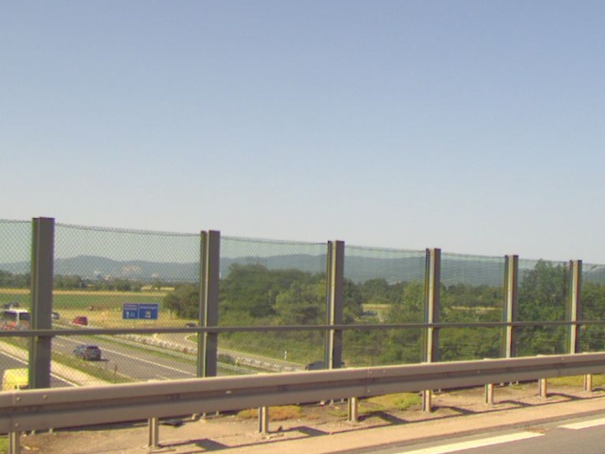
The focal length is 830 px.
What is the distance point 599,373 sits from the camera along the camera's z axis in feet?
47.0

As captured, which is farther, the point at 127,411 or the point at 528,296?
the point at 528,296

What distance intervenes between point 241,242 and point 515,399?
4718mm

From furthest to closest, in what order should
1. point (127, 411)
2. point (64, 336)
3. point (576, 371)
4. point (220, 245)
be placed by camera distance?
point (576, 371) > point (220, 245) > point (64, 336) > point (127, 411)

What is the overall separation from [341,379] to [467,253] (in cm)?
461

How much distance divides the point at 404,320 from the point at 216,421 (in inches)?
143

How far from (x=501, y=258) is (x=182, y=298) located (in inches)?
238

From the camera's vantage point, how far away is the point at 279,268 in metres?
10.1

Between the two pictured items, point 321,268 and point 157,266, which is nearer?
point 157,266

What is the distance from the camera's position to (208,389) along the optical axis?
751cm

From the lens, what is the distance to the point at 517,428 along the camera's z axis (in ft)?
31.6

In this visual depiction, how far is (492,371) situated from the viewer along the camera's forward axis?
34.5ft

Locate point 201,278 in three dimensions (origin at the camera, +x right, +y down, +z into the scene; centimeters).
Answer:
(-111, 54, 915)

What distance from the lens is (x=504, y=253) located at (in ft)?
44.1

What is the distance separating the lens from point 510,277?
13.3 m

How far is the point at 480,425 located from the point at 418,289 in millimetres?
2760

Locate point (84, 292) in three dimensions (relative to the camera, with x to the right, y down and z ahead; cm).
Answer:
(-218, 62, 821)

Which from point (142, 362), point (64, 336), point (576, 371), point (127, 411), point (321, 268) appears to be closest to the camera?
point (127, 411)

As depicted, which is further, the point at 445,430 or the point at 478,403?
the point at 478,403

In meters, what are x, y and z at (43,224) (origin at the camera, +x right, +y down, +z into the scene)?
(-2.46, -0.02, 7.85)

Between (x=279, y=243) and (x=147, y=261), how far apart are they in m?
1.87

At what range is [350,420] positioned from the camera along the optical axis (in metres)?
9.20

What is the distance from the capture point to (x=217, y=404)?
7.53 meters
